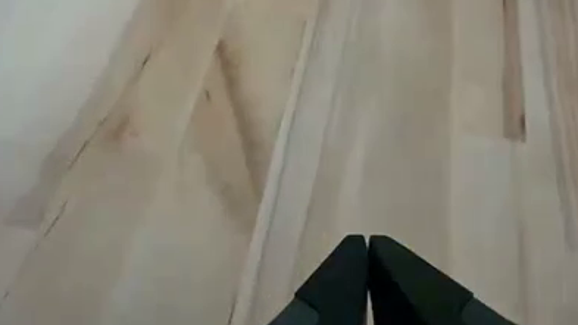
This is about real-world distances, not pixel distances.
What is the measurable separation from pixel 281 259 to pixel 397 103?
4.58 inches

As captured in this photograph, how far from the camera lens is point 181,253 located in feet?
0.73

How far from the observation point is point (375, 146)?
0.853ft

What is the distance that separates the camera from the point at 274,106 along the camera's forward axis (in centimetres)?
26.6

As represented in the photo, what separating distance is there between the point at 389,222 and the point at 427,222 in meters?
0.02

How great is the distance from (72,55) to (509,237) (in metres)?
0.25

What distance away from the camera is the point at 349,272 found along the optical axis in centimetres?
8.2

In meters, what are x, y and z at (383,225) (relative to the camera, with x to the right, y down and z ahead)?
(0.048, 0.032, 0.238)

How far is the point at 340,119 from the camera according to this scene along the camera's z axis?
0.27 metres

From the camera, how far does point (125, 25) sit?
28.3 cm

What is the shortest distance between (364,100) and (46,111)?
168mm

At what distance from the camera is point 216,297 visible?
0.21 meters

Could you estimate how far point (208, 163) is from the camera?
24.5 cm

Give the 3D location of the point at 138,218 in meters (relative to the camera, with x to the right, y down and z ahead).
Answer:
(-0.070, 0.026, 0.228)

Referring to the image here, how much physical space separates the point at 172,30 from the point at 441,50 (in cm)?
16.6

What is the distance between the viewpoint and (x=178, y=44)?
0.917ft

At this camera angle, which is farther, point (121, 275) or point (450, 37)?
point (450, 37)

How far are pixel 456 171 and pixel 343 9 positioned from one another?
12.9cm

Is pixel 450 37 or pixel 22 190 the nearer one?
pixel 22 190

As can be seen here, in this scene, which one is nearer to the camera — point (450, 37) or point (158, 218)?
point (158, 218)

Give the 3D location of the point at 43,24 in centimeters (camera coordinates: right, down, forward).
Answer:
(-13.7, -7.7, 27.7)
